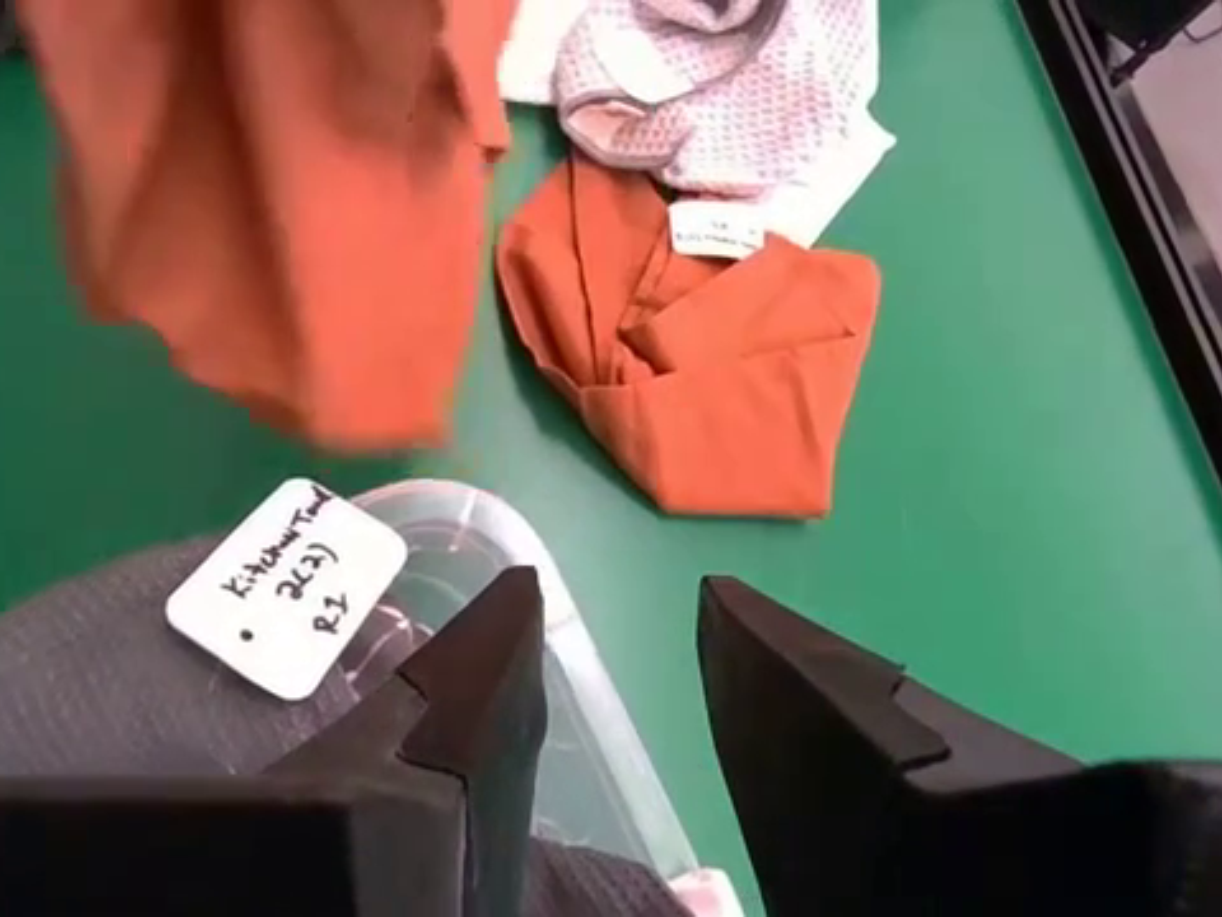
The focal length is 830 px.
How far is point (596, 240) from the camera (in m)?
0.41
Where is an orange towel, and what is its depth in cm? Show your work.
Position in the image: (701, 352)
Opposite edges: (501, 285), (845, 413)
Span in the image = √((845 - 501)² + (413 - 285)²) = 367 px
Physical span ≈ 17.5 cm
Distance = focal length · physical span / span in the image = 830 · 17.5 / 367 = 39.6 cm
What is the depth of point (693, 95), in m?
0.44
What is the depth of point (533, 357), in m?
0.39
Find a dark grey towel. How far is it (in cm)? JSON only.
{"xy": [67, 691], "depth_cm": 17.2}
